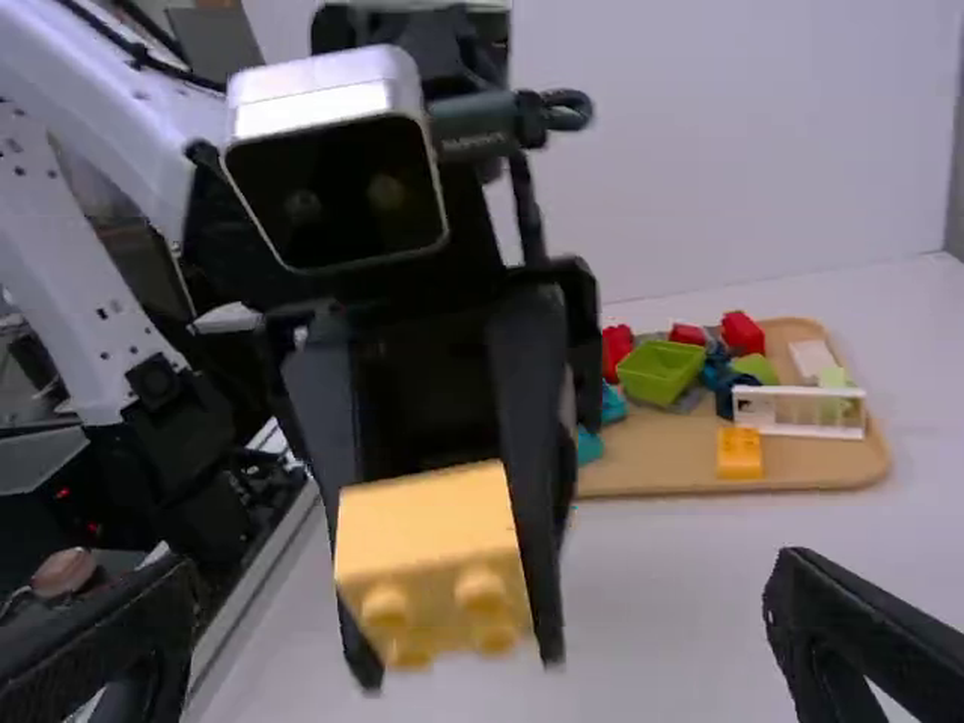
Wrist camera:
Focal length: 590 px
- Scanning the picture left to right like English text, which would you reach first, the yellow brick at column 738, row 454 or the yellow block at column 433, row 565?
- The yellow block
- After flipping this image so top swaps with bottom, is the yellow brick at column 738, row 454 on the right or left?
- Right
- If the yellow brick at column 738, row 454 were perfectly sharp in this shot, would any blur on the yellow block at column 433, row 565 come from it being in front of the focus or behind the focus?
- In front of the focus
